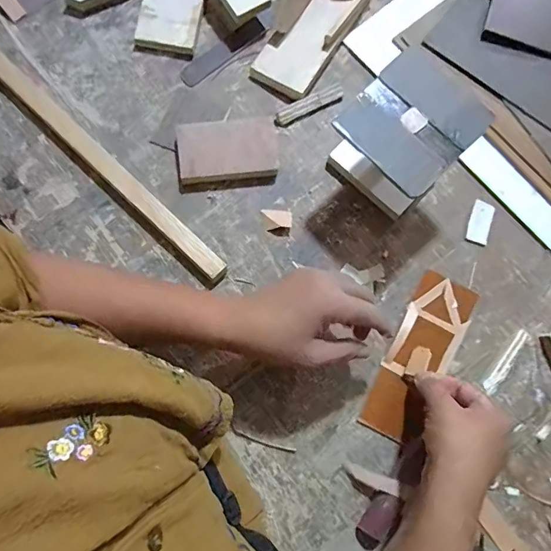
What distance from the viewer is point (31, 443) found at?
0.574 ft

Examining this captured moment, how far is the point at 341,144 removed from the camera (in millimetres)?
462

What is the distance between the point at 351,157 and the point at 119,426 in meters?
0.362

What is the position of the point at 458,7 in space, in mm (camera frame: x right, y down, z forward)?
(214, -315, 513)

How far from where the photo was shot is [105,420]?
0.688 ft

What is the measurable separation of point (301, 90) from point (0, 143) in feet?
1.114

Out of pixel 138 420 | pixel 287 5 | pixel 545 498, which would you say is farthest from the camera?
pixel 287 5

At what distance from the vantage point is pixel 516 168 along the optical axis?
48.0 cm

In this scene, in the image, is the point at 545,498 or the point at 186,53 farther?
the point at 186,53

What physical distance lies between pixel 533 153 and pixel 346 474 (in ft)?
1.307

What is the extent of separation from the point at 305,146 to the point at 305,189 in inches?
1.95

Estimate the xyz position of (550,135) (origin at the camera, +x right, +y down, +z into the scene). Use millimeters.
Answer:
(304, -154, 485)

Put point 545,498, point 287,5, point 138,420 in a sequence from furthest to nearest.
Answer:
point 287,5 > point 545,498 > point 138,420

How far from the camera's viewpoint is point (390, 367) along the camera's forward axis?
0.428 m

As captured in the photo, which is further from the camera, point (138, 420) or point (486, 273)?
point (486, 273)

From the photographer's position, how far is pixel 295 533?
39.1 centimetres

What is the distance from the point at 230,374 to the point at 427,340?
7.99 inches

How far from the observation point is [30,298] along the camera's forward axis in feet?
0.991

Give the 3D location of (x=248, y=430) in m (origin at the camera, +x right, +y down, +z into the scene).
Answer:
(-0.027, 0.153, 0.407)

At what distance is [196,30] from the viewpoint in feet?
1.594

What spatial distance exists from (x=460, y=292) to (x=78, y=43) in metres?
0.511

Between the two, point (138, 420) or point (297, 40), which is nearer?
point (138, 420)

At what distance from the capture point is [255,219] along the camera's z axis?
0.450 meters
